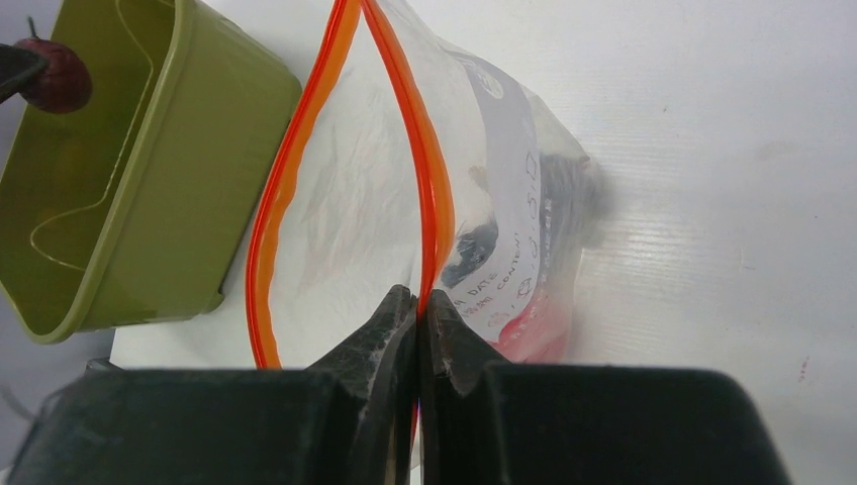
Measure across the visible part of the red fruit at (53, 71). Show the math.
Real size ≈ 6.1 cm
Edge pixels: (50, 40), (59, 114)
Size in the image = √((59 - 50)² + (114 - 40)²) = 75 px
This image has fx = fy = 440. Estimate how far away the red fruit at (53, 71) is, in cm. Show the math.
Depth = focal length · real size / size in the image = 440 · 6.1 / 75 = 35.8 cm
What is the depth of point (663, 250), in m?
0.313
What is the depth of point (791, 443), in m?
0.265
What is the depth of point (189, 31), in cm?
36.5
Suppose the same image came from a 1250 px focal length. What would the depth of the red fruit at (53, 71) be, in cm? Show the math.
Depth = focal length · real size / size in the image = 1250 · 6.1 / 75 = 101.7 cm
